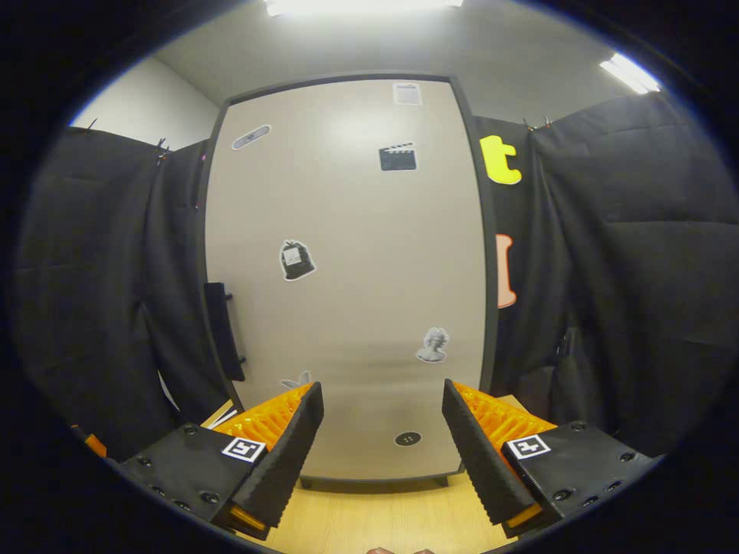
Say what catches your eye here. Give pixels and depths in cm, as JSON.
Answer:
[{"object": "cabinet door", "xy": [349, 278], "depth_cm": 28.2}, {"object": "handle", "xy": [223, 332], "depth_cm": 26.0}]

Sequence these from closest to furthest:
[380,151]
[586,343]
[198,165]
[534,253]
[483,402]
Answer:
[483,402] → [380,151] → [586,343] → [534,253] → [198,165]

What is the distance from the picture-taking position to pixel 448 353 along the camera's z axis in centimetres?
28.4

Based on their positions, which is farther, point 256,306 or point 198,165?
point 198,165

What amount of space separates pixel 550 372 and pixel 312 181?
0.94 m

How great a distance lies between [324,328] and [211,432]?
22.6cm

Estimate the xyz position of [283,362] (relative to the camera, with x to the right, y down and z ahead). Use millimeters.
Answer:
(-115, 128, 293)

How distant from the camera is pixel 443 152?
262 mm

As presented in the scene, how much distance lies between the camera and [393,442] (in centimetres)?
30.1

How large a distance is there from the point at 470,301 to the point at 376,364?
146 millimetres

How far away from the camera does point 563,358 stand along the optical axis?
0.58 meters

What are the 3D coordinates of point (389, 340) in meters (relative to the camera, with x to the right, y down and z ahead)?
(0.024, 0.087, 0.286)

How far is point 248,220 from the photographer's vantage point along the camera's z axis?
0.924 feet

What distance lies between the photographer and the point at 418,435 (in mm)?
299

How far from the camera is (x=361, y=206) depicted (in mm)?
274

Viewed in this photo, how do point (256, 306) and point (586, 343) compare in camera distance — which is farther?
point (586, 343)

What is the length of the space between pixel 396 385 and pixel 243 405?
0.25 m

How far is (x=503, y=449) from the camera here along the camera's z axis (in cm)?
5.9
